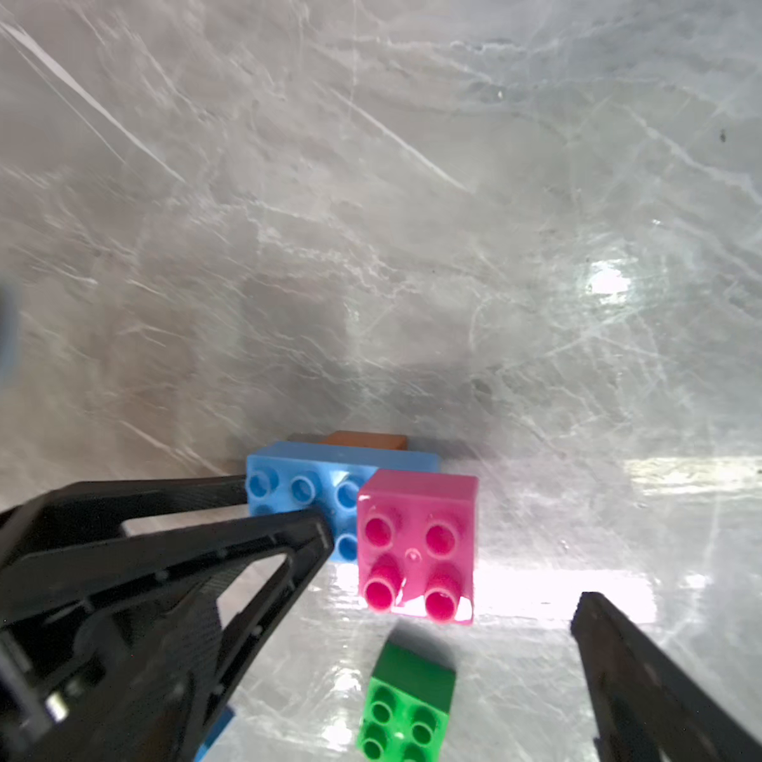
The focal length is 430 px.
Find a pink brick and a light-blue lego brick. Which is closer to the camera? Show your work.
Pink brick: at (416, 509), depth ≈ 11.0 cm
Light-blue lego brick: at (301, 474), depth ≈ 13.9 cm
Comparison: 11.0 < 13.9
Closer to the camera: pink brick
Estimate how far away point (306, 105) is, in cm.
17.2
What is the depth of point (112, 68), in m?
0.20
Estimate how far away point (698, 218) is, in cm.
13.6
